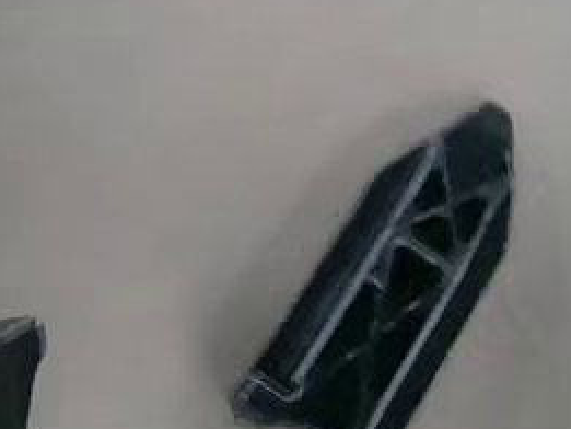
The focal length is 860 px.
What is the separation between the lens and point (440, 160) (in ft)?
0.554

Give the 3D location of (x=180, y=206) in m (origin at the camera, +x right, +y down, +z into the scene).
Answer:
(-0.021, -0.001, 0.174)

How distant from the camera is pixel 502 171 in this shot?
174 millimetres

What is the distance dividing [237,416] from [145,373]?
1.9 cm

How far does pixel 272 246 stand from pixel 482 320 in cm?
4.4

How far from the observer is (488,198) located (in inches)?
6.72

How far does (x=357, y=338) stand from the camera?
0.511 ft

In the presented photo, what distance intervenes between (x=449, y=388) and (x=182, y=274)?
0.056 metres

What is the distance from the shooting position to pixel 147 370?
16.2 cm

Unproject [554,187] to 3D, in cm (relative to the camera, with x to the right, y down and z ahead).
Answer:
(5.5, -0.5, 17.8)

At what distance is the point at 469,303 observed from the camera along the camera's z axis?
167 millimetres

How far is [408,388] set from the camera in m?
0.157

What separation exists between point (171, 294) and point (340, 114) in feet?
0.168

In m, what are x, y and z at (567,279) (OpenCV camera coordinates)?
(0.056, 0.013, 0.171)

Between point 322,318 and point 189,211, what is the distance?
0.037 meters

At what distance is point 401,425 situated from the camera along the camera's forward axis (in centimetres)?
15.7

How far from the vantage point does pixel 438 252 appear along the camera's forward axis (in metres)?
0.164

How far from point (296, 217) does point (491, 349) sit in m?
0.046
